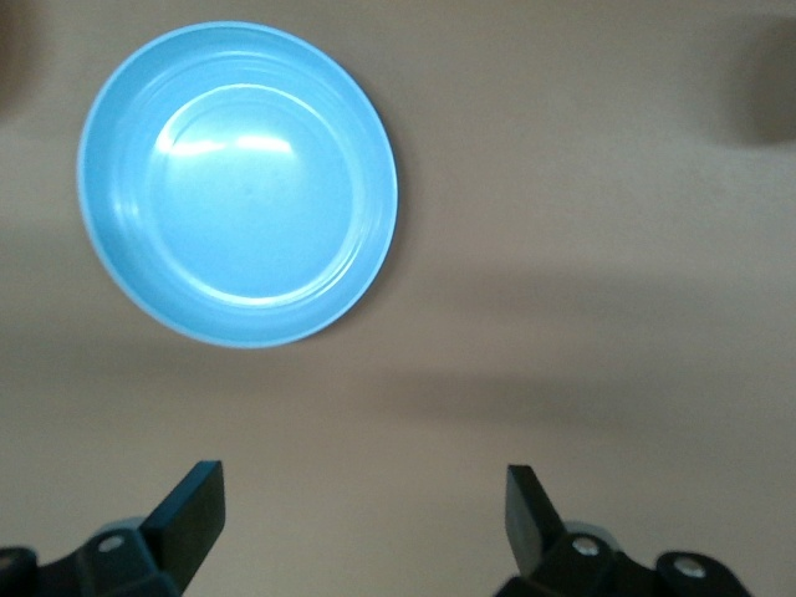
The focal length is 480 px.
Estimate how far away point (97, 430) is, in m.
0.361
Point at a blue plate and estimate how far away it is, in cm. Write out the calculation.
Location: (239, 189)
Edge pixels: (78, 184), (396, 184)
Span in the image = 396 − 78 = 318 px
Actual span ≈ 19.8 cm
Distance = focal length × actual span ÷ span in the image = 480 × 19.8 ÷ 318 = 29.9 cm
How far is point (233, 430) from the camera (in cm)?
36.2
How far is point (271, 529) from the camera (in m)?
0.380
